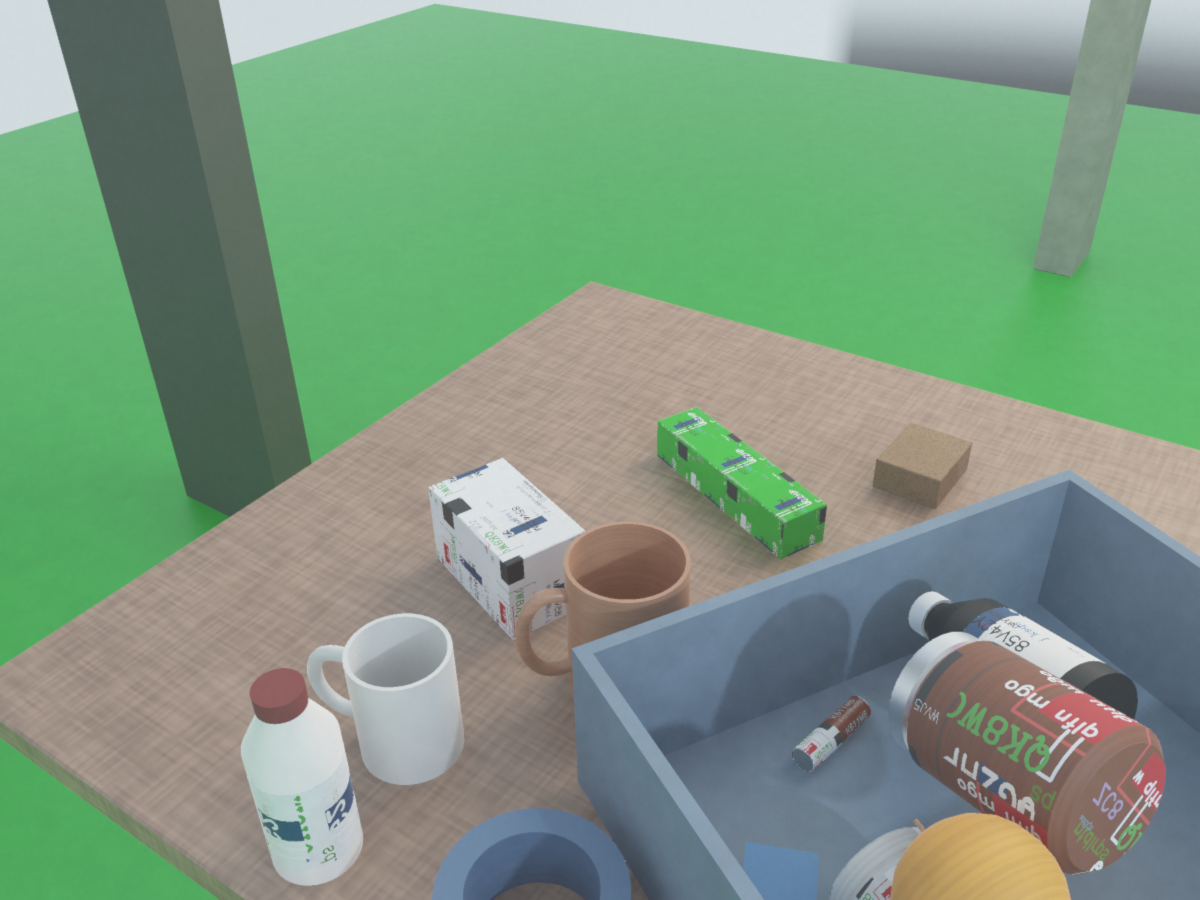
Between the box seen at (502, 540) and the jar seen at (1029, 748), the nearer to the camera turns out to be the jar.
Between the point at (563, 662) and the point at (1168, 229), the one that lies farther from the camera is the point at (1168, 229).
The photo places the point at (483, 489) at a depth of 88.1 cm.
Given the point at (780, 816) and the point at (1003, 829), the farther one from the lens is the point at (780, 816).
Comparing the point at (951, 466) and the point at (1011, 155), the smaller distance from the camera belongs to the point at (951, 466).
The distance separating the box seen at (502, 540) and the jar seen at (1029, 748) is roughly 41.0 cm.
